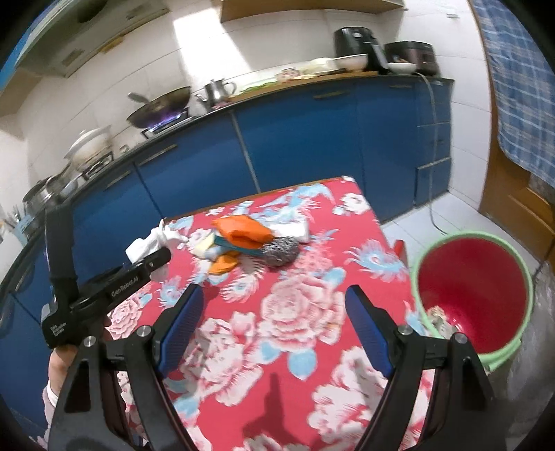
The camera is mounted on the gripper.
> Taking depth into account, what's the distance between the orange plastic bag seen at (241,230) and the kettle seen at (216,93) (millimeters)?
933
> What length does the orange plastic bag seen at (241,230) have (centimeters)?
7.4
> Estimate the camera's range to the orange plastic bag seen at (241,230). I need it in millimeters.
292
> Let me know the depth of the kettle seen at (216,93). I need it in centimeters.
87.5
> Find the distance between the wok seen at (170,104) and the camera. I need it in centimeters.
66.5
